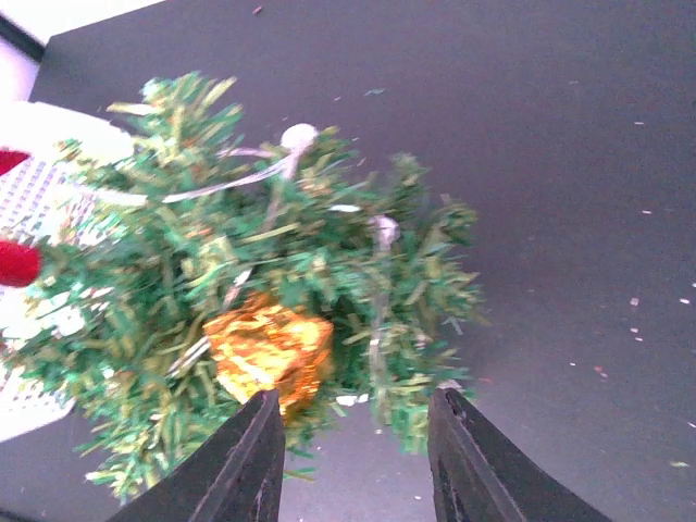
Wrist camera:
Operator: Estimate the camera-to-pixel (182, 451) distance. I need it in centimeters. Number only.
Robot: 15.5
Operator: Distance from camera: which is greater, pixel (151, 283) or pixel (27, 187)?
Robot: pixel (27, 187)
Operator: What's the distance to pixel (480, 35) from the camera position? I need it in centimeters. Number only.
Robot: 42.1
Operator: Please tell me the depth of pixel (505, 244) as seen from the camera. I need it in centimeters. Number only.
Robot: 35.6
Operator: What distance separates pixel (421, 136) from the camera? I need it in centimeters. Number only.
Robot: 41.3
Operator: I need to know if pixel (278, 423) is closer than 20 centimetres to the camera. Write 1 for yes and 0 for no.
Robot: 1
